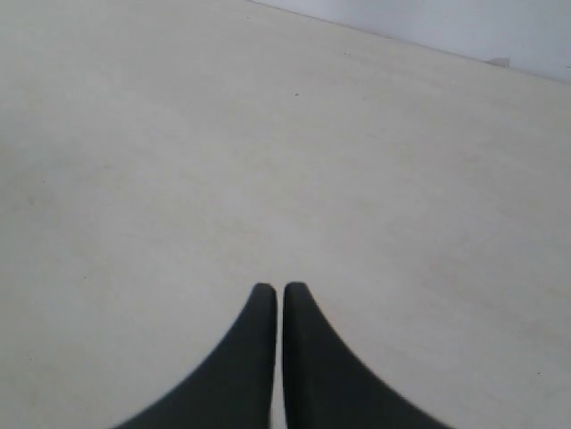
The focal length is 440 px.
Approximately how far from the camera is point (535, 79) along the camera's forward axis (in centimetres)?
39.4

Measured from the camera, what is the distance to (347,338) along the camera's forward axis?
0.805ft

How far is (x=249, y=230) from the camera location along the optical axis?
31.4 cm

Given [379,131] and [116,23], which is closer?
[379,131]

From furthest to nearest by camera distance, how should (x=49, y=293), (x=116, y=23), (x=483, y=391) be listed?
(x=116, y=23) > (x=49, y=293) > (x=483, y=391)

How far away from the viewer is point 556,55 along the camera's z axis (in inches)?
14.77

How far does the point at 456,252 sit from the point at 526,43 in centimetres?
22.6

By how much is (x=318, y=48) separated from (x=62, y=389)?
0.401m

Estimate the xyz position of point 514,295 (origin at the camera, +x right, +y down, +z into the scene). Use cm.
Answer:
(13.0, 5.6, 25.1)

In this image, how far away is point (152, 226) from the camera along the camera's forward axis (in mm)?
329

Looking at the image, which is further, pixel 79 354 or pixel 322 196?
pixel 322 196

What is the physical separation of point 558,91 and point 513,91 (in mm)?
35

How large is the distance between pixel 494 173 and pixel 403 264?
0.107 meters

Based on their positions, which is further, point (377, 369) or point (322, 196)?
point (322, 196)

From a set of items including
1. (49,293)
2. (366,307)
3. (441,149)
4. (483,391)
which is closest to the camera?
(483,391)

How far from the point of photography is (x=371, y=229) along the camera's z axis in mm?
299

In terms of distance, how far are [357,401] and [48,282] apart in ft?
0.970

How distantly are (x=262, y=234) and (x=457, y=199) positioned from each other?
138 mm

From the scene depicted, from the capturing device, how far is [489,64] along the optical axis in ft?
1.383

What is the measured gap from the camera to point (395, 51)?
46.5cm

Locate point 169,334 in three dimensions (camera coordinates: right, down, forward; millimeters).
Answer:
(-69, 82, 263)

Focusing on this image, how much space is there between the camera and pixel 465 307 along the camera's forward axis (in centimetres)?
24.9

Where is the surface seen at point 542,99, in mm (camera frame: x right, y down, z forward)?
(217, -81, 374)
